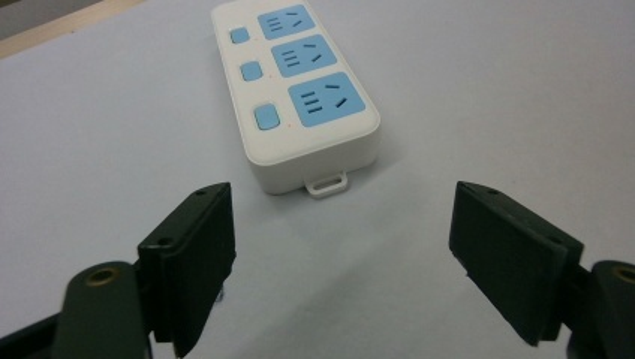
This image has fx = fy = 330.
The surface at (277, 240) farther than the surface at (432, 340) by? Use cm. -> 3.2 cm farther.
Nearer to camera: the surface at (3, 255), or the surface at (213, 50)? -> Should be the surface at (3, 255).
The power strip seen at (300, 93) closer than 40 cm to the lens? -> yep
Estimate the distance from the camera to the surface at (336, 30). Use cm. -> It's 26.4 cm away.
Could you work out the distance between the surface at (163, 175) and the power strip seen at (300, 93)? Use cm. -> About 9.6 cm apart.
What's the straight distance from the surface at (432, 340) over to the surface at (336, 30)? Use cm. -> Straight line: 23.1 cm.
The surface at (45, 26) — depth? Use cm. -> Looks like 36.7 cm.
Tell me how far into the scene the surface at (163, 175) sits, measured from the camera. Use cm. -> It's 19.5 cm away.
